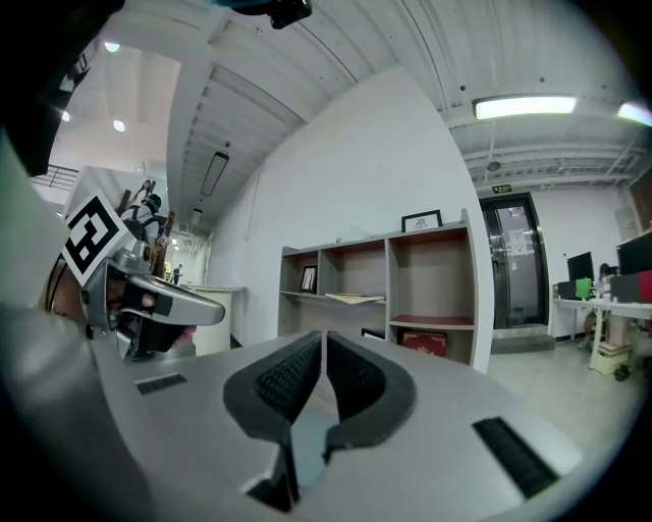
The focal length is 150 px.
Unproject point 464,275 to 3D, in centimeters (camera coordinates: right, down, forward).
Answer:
(45.6, 5.6, 41.1)

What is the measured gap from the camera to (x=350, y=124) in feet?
2.900

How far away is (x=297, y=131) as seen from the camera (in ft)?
4.711

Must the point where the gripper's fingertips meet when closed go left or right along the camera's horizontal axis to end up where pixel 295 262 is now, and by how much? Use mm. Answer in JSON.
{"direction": "left", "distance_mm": 189}

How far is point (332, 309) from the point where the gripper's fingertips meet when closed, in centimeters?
67.5

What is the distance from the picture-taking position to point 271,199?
1.459m

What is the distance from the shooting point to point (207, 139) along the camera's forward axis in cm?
146.4

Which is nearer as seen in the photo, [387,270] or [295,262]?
[387,270]

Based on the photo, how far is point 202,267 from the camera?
433.9cm

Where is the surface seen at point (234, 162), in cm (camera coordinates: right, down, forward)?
(-147.7, -154.3, 200.9)

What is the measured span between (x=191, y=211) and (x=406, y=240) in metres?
5.077

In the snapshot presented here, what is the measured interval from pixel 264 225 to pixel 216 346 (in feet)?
3.769

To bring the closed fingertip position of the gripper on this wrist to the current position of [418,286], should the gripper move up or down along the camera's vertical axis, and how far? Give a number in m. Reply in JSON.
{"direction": "down", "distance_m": 0.050}

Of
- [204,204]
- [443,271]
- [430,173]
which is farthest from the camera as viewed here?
[204,204]

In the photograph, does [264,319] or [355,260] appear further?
[264,319]

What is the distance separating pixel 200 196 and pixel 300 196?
10.675 feet

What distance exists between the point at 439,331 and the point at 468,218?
37.1cm

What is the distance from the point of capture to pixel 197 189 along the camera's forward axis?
249.6 centimetres

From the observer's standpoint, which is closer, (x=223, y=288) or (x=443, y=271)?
(x=443, y=271)

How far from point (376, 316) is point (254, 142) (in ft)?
8.048

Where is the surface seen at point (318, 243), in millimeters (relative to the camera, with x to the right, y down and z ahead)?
(-51, -92, 894)

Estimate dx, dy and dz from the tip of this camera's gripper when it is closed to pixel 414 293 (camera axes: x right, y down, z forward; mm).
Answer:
(328, 73, 410)

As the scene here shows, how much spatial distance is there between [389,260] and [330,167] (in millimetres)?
789

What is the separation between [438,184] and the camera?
1.640 ft

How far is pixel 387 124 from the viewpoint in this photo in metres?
0.687

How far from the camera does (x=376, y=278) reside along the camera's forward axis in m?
0.631

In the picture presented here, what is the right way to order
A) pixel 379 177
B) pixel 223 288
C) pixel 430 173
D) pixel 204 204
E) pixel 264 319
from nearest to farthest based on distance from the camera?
pixel 430 173 < pixel 379 177 < pixel 223 288 < pixel 264 319 < pixel 204 204
